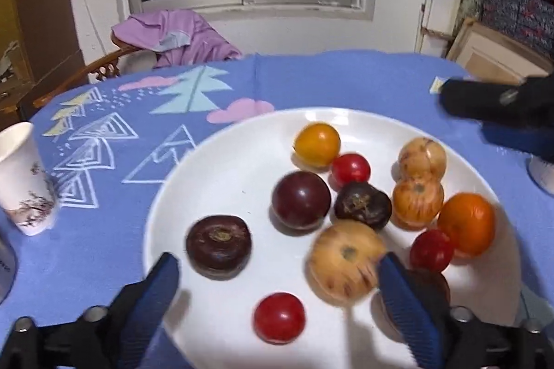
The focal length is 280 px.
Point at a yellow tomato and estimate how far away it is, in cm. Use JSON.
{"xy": [317, 144], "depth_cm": 22.5}
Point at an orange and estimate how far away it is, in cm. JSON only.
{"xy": [467, 224], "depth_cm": 15.1}
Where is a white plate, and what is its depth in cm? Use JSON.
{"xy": [209, 173], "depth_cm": 21.7}
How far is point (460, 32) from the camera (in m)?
1.118
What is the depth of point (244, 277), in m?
0.169
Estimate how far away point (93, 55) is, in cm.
103.1
